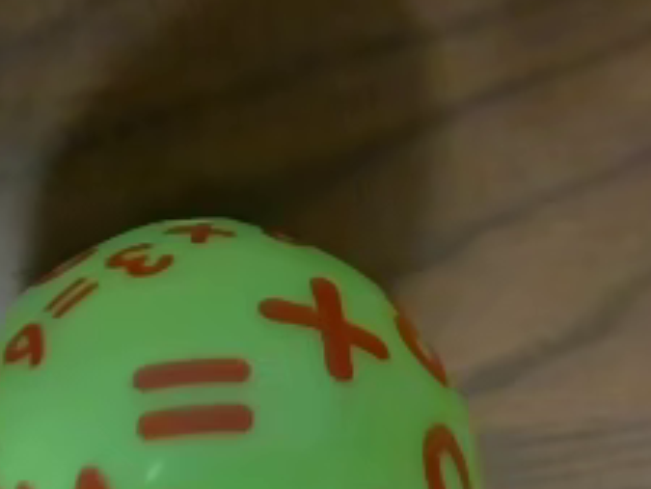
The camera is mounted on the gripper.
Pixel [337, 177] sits 142 millimeters from the camera.
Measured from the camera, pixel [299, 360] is 91 millimeters away.
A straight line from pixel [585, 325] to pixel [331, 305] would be 73 millimeters long.
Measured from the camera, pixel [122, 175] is 134 millimeters away.
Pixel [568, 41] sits 144 millimeters from the camera.
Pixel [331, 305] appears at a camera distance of 98 millimeters.
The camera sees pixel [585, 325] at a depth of 159 millimeters.
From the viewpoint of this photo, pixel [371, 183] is 143 millimeters away.
